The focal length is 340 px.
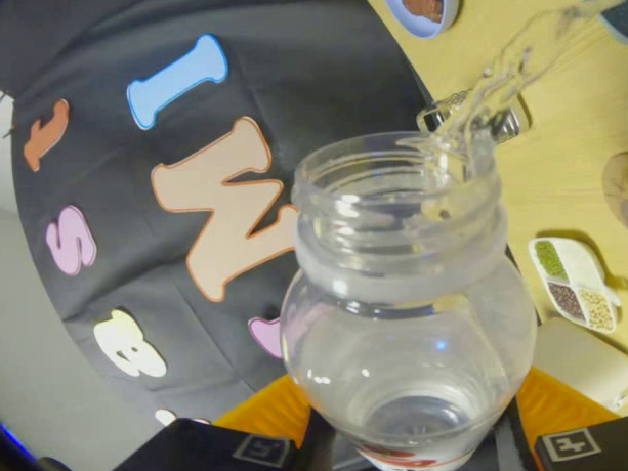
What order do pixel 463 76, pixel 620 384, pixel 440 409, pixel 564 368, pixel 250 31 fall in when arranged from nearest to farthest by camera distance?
pixel 440 409, pixel 620 384, pixel 564 368, pixel 463 76, pixel 250 31

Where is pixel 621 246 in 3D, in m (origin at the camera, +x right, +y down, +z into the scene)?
(0.292, 0.016, 0.224)

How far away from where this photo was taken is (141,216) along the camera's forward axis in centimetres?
75.2

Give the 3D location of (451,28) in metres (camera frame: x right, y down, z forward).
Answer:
(0.151, -0.310, 0.328)

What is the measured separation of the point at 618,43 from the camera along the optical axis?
0.388 feet

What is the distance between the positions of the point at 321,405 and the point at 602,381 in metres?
0.382

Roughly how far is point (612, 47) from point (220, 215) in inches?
28.01

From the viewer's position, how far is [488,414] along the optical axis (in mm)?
69

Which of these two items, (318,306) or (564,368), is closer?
(318,306)

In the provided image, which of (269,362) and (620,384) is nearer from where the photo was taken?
(620,384)

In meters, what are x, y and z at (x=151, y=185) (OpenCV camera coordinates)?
(-0.403, -0.126, 0.735)

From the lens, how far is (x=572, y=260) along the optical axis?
11.90 inches

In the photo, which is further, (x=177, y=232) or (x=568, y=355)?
(x=177, y=232)

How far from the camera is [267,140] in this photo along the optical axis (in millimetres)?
667

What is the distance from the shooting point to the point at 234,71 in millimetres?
658

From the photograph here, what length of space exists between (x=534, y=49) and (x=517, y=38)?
0.025 m

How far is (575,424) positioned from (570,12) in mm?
297

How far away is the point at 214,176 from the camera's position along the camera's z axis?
698mm

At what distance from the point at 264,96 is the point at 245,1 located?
324 mm

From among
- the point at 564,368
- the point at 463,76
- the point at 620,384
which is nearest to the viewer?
the point at 620,384

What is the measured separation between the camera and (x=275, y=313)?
2.359ft

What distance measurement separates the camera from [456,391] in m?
0.070

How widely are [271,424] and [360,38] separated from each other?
0.747m
